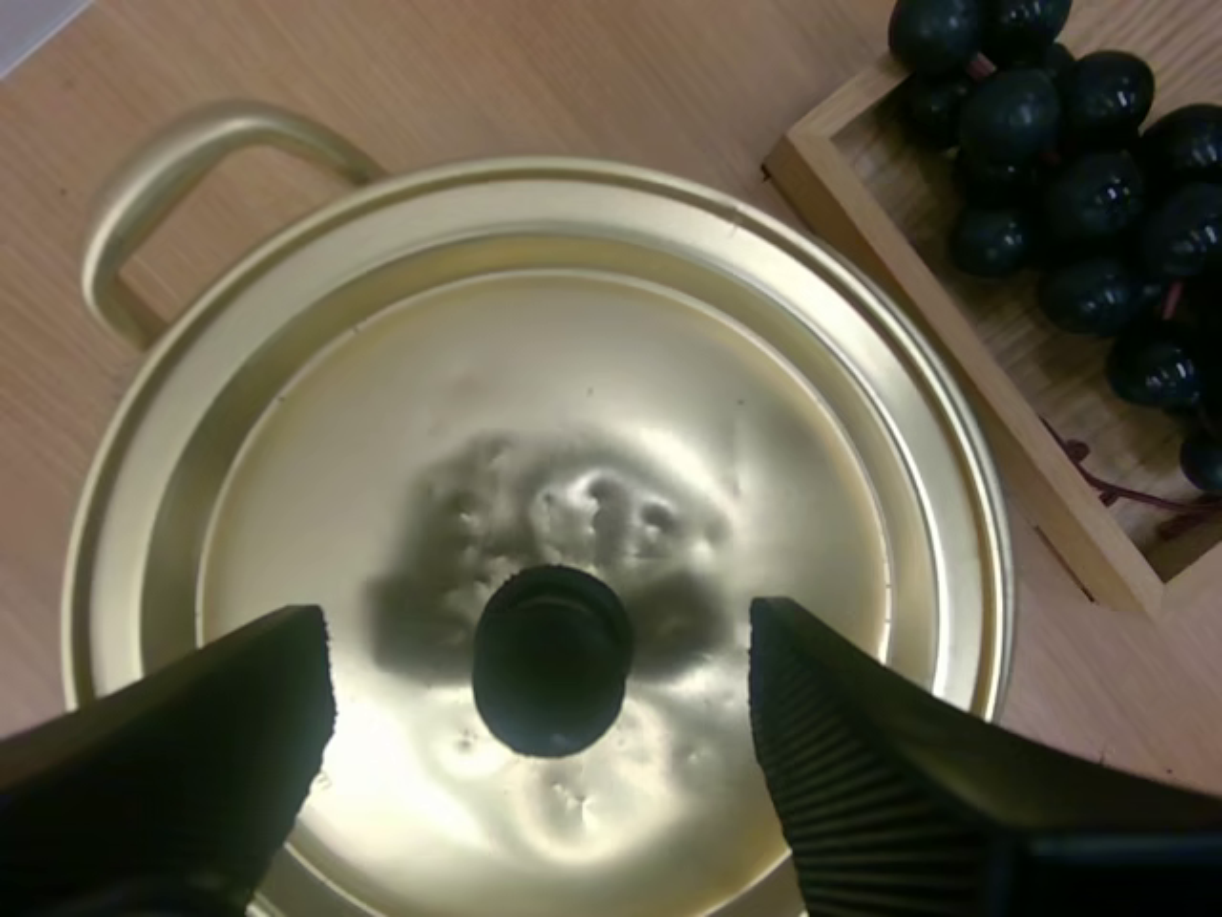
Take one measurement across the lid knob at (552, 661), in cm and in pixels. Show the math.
Physical span ≈ 2.5 cm
Endpoints: (474, 652), (629, 671)
Span in pixels = √((629 − 474)² + (671 − 652)²) = 156 px
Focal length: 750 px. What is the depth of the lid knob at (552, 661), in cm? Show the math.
Distance = focal length × physical span / span in pixels = 750 × 2.5 / 156 = 12.0 cm
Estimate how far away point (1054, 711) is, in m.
0.219
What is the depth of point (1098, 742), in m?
0.220
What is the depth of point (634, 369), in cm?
13.6
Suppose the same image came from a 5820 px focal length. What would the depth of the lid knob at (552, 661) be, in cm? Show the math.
Distance = focal length × physical span / span in pixels = 5820 × 2.5 / 156 = 93.3 cm
